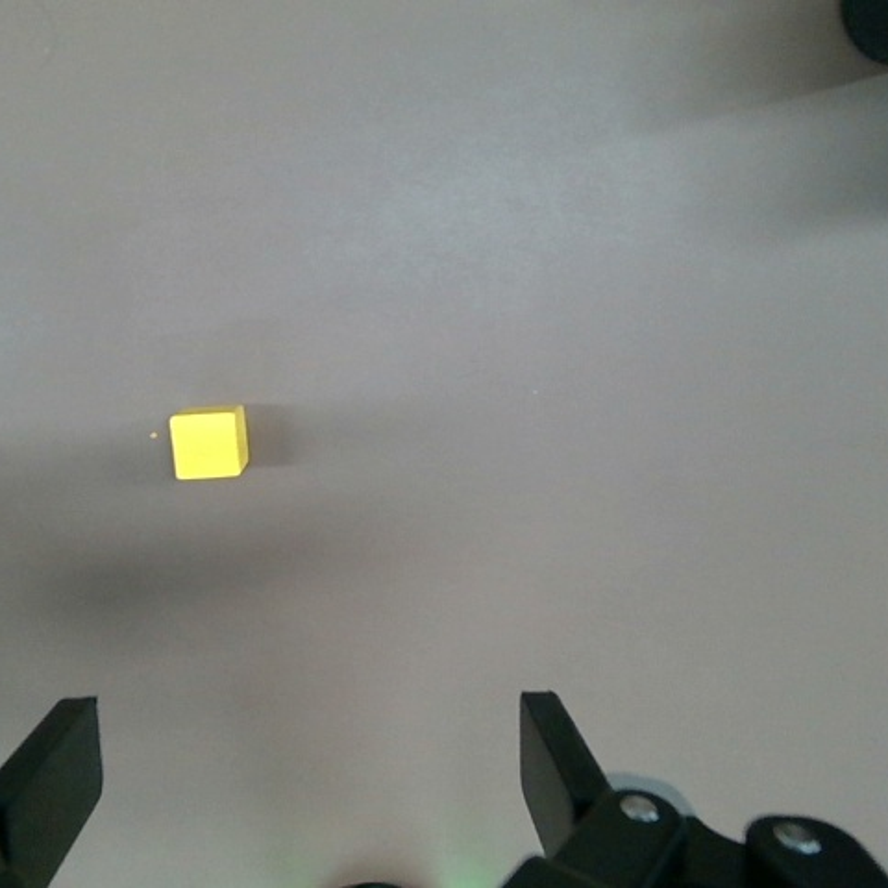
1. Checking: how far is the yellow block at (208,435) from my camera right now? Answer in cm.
approx. 53.4 cm
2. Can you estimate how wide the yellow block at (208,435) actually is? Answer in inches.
approx. 2.2 in
